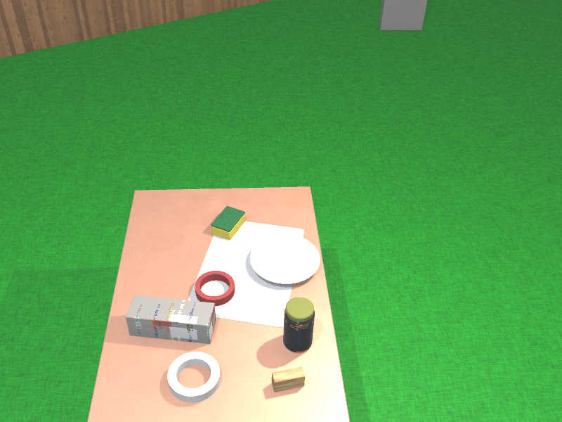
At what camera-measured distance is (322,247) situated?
2.558 meters

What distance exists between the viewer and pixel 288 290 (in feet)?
4.914

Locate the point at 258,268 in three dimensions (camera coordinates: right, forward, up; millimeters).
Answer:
(-58, 1534, -151)

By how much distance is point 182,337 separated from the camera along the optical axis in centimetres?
136.0

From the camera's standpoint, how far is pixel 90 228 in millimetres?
2614

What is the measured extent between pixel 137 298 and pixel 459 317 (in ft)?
4.548

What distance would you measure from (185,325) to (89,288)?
1157 millimetres

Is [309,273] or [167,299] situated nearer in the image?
[167,299]

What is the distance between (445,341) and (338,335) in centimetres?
39.8

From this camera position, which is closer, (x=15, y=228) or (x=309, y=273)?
(x=309, y=273)

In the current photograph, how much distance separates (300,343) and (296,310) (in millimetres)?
90

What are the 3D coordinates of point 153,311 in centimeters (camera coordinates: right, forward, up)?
(-29.6, 134.6, -23.4)

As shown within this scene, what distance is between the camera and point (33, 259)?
2.458 m

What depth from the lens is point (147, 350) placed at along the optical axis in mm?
1346

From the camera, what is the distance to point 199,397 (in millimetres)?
1239

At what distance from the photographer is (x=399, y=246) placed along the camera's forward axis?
257.3cm

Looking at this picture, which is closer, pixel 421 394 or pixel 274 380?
pixel 274 380

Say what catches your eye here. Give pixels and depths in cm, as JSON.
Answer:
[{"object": "jar", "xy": [298, 324], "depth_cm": 128.1}, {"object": "plate", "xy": [284, 259], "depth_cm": 157.8}, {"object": "block", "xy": [288, 379], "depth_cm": 125.1}]
